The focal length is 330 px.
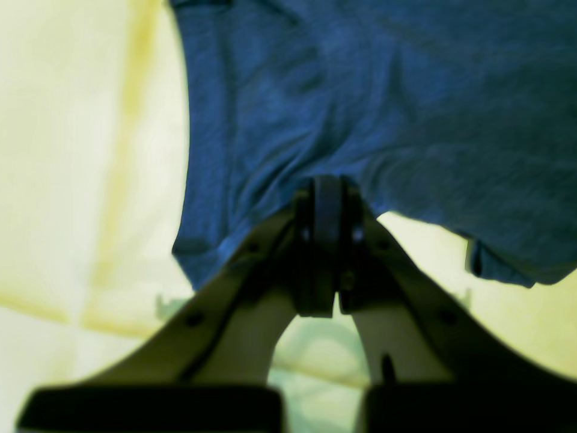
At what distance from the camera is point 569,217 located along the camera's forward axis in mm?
179

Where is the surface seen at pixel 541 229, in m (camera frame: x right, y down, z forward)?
(0.152, 0.008, 0.181)

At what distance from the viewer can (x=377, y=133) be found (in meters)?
0.20

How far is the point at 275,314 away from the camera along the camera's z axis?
0.09 m

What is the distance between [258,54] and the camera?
207 millimetres

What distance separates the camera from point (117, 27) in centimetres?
20.4

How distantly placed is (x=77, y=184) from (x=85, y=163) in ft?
0.04

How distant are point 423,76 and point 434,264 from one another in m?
0.12

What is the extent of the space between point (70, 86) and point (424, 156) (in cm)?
21.6

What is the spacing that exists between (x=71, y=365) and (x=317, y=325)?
148 millimetres

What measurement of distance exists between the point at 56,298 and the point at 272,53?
19.7 centimetres

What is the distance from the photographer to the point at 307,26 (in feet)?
0.68

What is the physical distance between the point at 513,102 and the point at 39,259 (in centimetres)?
30.6

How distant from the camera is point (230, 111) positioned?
0.21m

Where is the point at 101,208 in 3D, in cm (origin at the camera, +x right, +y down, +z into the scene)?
(-10.9, -0.5, 20.4)

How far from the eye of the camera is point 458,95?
20.0 cm

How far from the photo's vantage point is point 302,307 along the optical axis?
4.22 inches

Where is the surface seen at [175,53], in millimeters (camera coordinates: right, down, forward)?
(-68, -99, 206)
